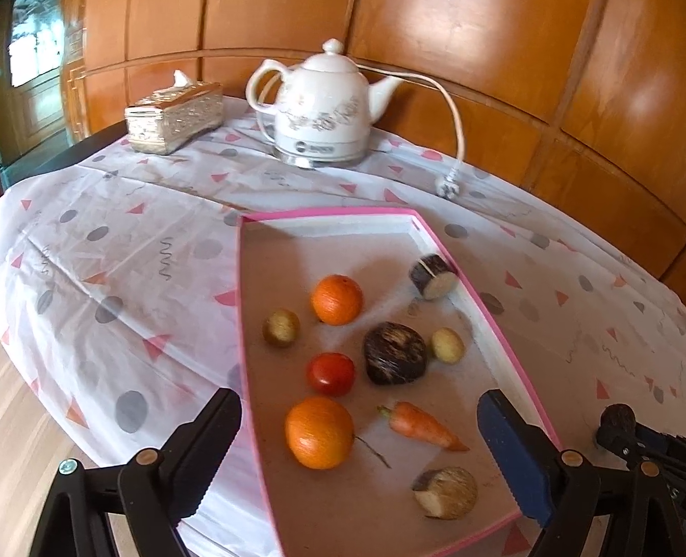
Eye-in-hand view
1. Let me know whether pixel column 604, row 358 is farther from the camera than 210 mm.
a. No b. Yes
b. Yes
2. What's the z-distance of pixel column 204, row 432 from the camera?
a. 128 mm b. 78 mm c. 341 mm d. 209 mm
b. 78 mm
3. camera to pixel column 404, row 414 distance pls
a. 171 mm b. 256 mm c. 114 mm d. 76 mm
a. 171 mm
4. I'm wondering how far pixel column 468, row 51 is from pixel column 604, row 358.
a. 299 mm b. 481 mm c. 775 mm
b. 481 mm
5. dist pixel column 204, row 432 to pixel column 343, row 125?
a. 619 mm b. 279 mm c. 416 mm d. 187 mm
c. 416 mm
6. Measure pixel column 543, row 183 to pixel column 404, row 414, straight line.
a. 978 mm b. 1966 mm c. 487 mm
c. 487 mm
7. In this picture, how far from the camera is pixel column 543, row 183?
a. 263 mm b. 154 mm c. 448 mm d. 765 mm
c. 448 mm
